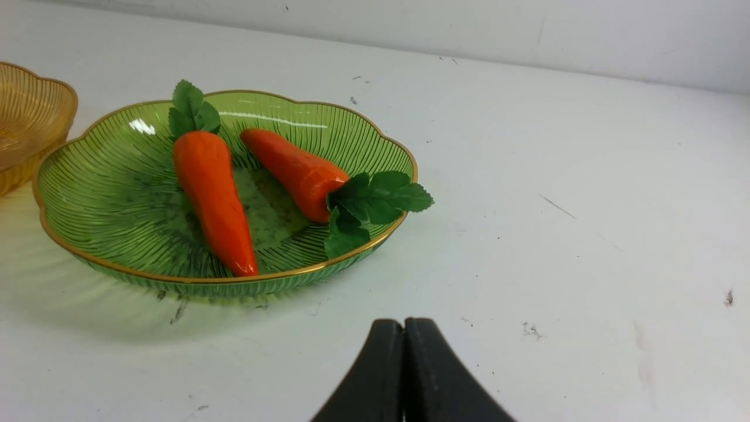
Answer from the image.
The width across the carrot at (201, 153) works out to 3.8 cm.
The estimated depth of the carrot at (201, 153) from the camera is 37.8 cm.
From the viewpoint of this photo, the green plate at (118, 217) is 36.6 cm away.
